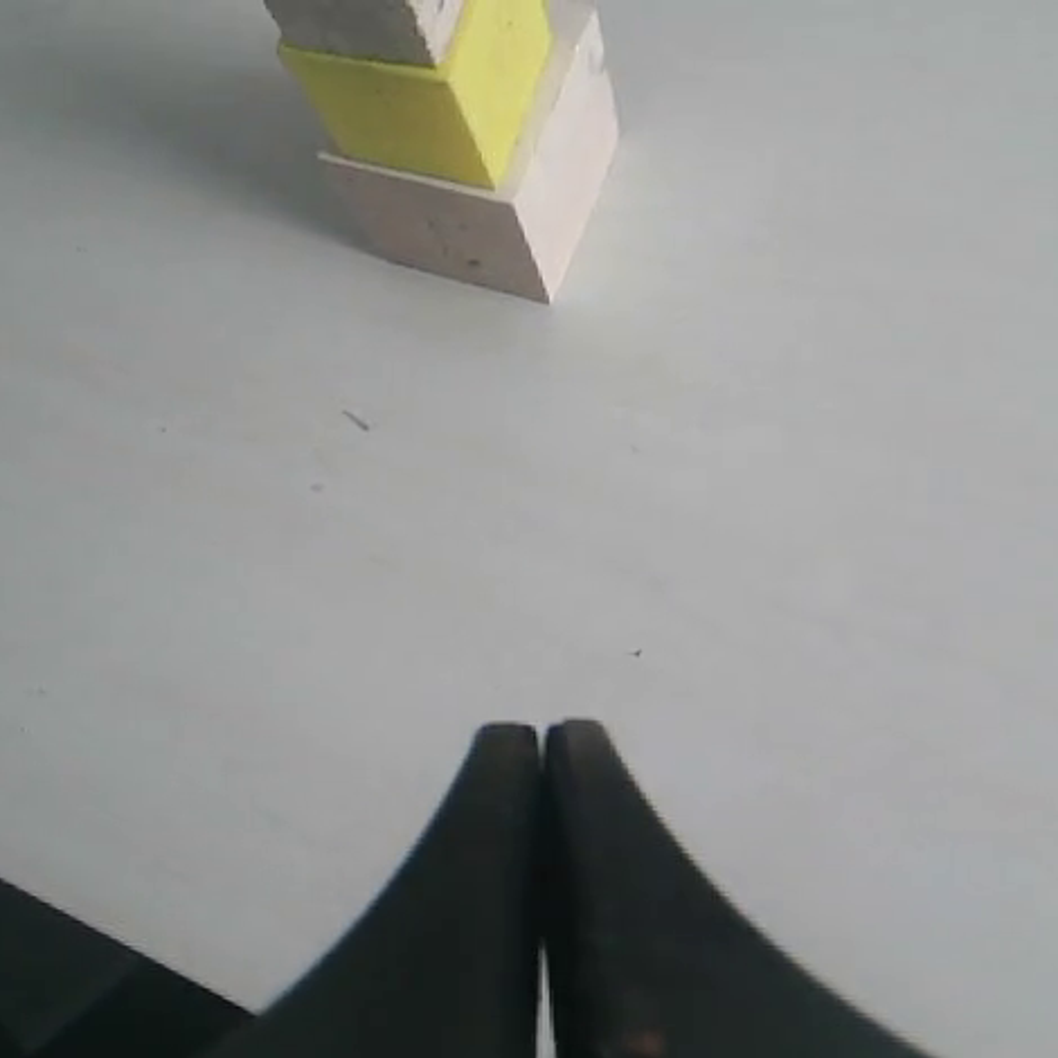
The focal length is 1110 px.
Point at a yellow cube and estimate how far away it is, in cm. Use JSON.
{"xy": [444, 122], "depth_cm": 35.1}
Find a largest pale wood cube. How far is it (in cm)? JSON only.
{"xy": [509, 237], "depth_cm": 40.6}
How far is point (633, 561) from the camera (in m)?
0.414
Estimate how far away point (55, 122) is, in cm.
53.5
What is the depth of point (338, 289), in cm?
47.6
